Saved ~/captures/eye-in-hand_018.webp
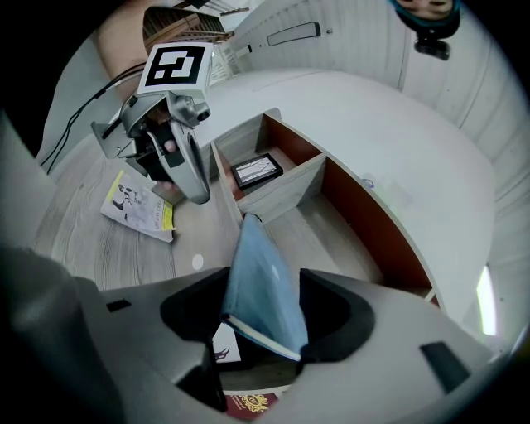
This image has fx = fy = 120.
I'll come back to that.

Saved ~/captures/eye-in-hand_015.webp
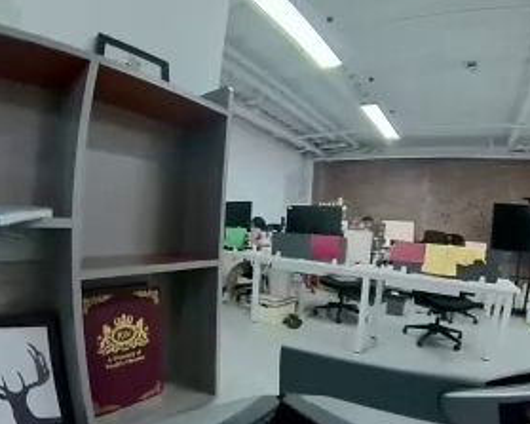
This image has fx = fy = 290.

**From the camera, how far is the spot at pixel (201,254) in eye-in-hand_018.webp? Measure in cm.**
Approx. 35.9 cm.

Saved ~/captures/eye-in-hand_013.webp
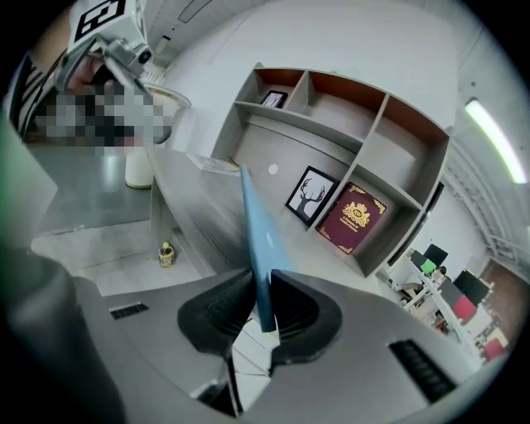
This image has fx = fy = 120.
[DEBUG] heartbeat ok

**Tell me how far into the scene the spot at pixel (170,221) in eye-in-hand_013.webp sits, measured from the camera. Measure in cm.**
Approx. 62.5 cm.

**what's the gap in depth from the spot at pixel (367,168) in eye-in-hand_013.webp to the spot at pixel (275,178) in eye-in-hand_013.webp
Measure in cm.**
Approx. 29.4 cm.

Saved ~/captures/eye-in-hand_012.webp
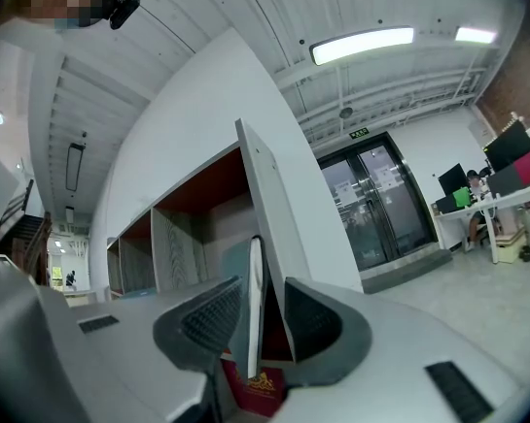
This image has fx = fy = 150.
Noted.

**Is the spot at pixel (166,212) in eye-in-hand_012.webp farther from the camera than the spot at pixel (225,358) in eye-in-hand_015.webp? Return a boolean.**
False

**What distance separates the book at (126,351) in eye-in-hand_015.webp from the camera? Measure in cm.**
Approx. 44.3 cm.

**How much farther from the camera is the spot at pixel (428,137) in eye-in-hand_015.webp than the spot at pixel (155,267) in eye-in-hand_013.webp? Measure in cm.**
374.0 cm.

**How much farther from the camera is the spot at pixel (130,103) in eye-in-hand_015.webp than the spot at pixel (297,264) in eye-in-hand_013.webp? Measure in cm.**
22.9 cm.

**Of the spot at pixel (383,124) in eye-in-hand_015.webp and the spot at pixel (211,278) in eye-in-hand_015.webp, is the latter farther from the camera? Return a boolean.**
False

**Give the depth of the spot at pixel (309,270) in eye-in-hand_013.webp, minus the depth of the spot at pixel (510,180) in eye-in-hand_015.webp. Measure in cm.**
-355.6 cm.

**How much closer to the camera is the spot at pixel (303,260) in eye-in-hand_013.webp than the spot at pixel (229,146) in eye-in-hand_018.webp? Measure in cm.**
16.6 cm.

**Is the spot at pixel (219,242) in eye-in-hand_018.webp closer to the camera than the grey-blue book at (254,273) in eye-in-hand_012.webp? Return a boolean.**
False

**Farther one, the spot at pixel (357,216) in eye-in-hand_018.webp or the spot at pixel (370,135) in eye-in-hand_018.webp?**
The spot at pixel (370,135) in eye-in-hand_018.webp.

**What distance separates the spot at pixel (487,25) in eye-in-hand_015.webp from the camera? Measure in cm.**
Approx. 187.5 cm.

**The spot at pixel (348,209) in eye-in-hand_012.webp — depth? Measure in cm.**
Approx. 257.4 cm.

